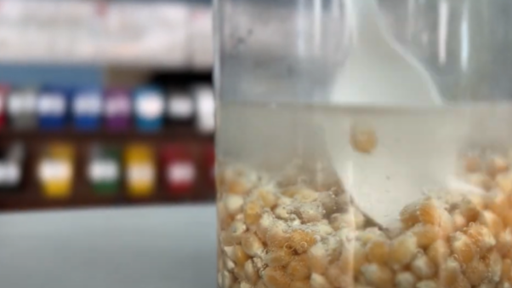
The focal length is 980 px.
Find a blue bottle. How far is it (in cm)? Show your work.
Pixel: (149, 108)
Edges: (149, 86), (149, 131)
Size in pixels = 131 - 86 = 45 px
Real size: about 7.7 cm
Distance = focal length * real size / size in pixels = 980 * 7.7 / 45 = 167.7 cm
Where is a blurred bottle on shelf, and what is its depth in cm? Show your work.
Pixel: (57, 170)
Edges: (55, 198), (58, 143)
Size in pixels = sqrt((58 - 55)^2 + (198 - 143)^2) = 55 px
Real size: about 9.5 cm
Distance = focal length * real size / size in pixels = 980 * 9.5 / 55 = 169.3 cm
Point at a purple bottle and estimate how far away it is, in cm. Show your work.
Pixel: (117, 110)
Edges: (117, 89), (118, 130)
Size in pixels = sqrt((118 - 117)^2 + (130 - 89)^2) = 41 px
Real size: about 7.0 cm
Distance = focal length * real size / size in pixels = 980 * 7.0 / 41 = 167.3 cm
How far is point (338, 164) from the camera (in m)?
0.80
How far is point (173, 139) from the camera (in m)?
1.71
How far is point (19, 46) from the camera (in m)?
1.63
